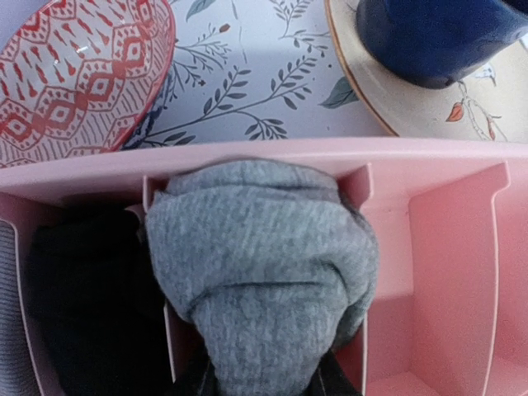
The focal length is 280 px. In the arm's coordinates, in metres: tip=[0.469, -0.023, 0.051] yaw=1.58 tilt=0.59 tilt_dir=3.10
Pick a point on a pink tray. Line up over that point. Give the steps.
Pink tray: at (444, 332)
Where the gripper would land: (262, 336)
Gap right in the picture: about 0.092 m
Gap up in the picture: about -0.016 m
Picture right, in the arm's axes = (cos(yaw), sin(yaw)) = (cos(1.58), sin(1.58)) = (-0.009, 1.000)
Picture up, in the arm's axes = (-sin(yaw), cos(yaw)) = (-1.000, -0.009)
Move = gap right * picture right + gap up * picture up = 0.092 * (-0.009, 1.000) + (-0.016) * (-1.000, -0.009) = (0.015, 0.092) m
New position = tip + move = (0.469, -0.023) + (0.015, 0.092) = (0.484, 0.069) m
Distance to move = sqrt(0.015^2 + 0.092^2) = 0.093 m
Lined up to begin with (within 0.02 m)? 0.093 >= 0.02, so no
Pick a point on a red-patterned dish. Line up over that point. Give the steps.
Red-patterned dish: at (85, 66)
Where the gripper would land: (262, 336)
Gap right in the picture: about -0.109 m
Gap up in the picture: about 0.137 m
Picture right, in the arm's axes = (cos(yaw), sin(yaw)) = (cos(1.58), sin(1.58)) = (-0.009, 1.000)
Picture up, in the arm's axes = (-sin(yaw), cos(yaw)) = (-1.000, -0.009)
Move = gap right * picture right + gap up * picture up = -0.109 * (-0.009, 1.000) + 0.137 * (-1.000, -0.009) = (-0.136, -0.110) m
New position = tip + move = (0.469, -0.023) + (-0.136, -0.110) = (0.333, -0.133) m
Distance to move = sqrt((-0.136)^2 + (-0.110)^2) = 0.175 m
Lined up to begin with (within 0.02 m)? 0.175 >= 0.02, so no
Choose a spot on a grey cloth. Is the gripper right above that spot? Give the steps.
Grey cloth: at (262, 260)
Where the gripper would land: (262, 336)
Gap right in the picture: about -0.002 m
Gap up in the picture: about 0.032 m
Picture right, in the arm's axes = (cos(yaw), sin(yaw)) = (cos(1.58), sin(1.58)) = (-0.009, 1.000)
Picture up, in the arm's axes = (-sin(yaw), cos(yaw)) = (-1.000, -0.009)
Move = gap right * picture right + gap up * picture up = -0.002 * (-0.009, 1.000) + 0.032 * (-1.000, -0.009) = (-0.032, -0.002) m
New position = tip + move = (0.469, -0.023) + (-0.032, -0.002) = (0.437, -0.025) m
Distance to move = sqrt((-0.032)^2 + (-0.002)^2) = 0.032 m
Lined up (within 0.02 m)? 0.032 >= 0.02, so no
